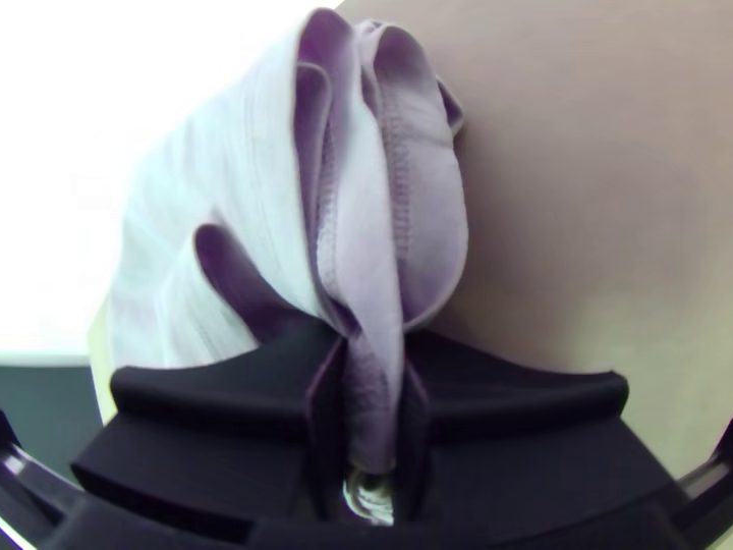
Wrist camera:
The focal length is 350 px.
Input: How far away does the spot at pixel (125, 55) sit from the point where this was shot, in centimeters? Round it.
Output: around 15 cm
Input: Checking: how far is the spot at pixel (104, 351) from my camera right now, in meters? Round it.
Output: around 0.46 m
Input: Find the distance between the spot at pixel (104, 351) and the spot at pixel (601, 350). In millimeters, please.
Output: around 643 mm
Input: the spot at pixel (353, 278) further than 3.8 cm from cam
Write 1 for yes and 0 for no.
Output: 1
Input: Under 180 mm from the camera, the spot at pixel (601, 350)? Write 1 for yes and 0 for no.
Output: 1
